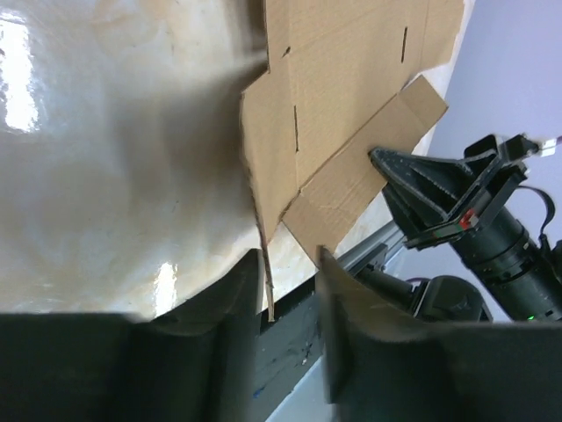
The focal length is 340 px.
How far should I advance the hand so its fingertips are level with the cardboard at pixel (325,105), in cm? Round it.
Approximately 12 centimetres.

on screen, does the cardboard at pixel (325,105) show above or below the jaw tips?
Above.

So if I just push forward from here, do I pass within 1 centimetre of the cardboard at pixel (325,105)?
no

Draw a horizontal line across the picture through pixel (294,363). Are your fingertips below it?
No.

